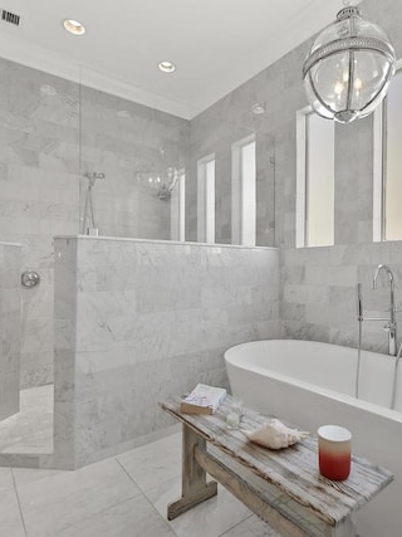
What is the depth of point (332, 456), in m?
1.028
